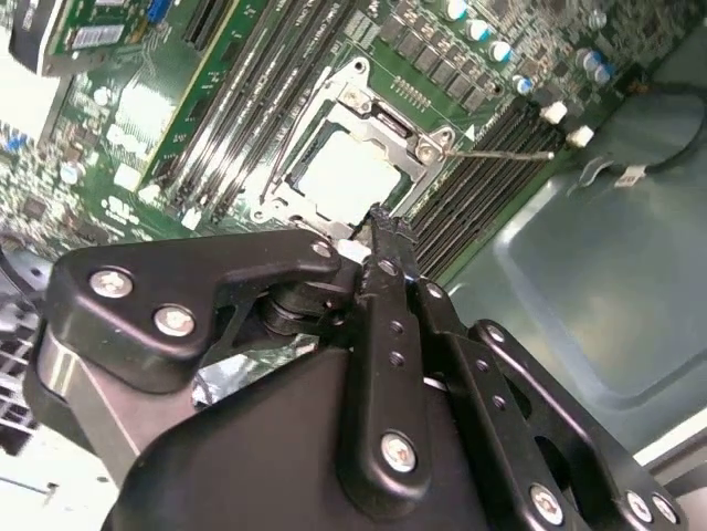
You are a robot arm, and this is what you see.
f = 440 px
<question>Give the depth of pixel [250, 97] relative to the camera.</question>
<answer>21.0 centimeters</answer>
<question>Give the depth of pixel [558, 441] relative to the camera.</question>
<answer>9.6 centimeters</answer>
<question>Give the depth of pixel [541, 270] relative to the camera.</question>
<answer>21.8 centimeters</answer>
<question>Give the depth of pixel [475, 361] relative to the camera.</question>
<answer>9.4 centimeters</answer>
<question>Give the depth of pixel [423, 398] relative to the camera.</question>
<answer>7.6 centimeters</answer>
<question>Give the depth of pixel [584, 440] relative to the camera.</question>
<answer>9.1 centimeters</answer>
